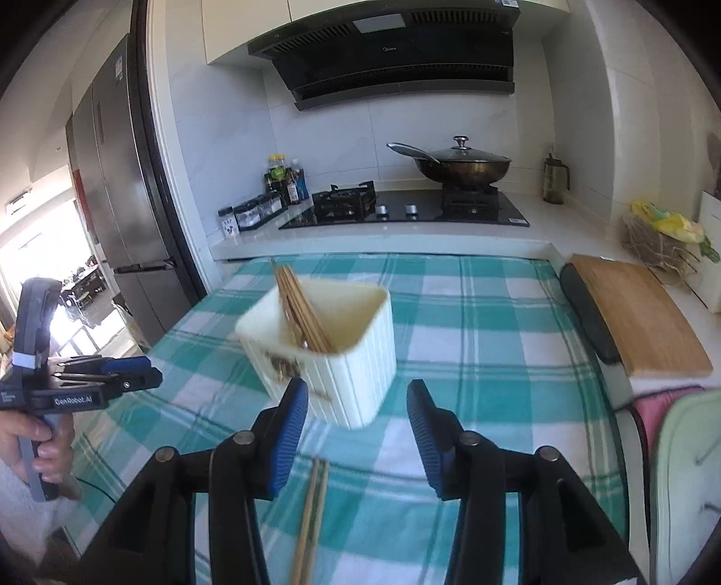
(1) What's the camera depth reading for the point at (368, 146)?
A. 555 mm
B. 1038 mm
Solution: B. 1038 mm
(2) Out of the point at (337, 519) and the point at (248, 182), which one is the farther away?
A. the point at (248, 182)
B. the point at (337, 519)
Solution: A. the point at (248, 182)
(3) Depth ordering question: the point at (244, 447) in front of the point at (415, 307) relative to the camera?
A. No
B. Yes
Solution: B. Yes
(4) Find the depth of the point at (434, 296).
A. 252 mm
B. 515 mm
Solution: B. 515 mm
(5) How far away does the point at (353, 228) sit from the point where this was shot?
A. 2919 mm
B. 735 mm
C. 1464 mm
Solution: B. 735 mm
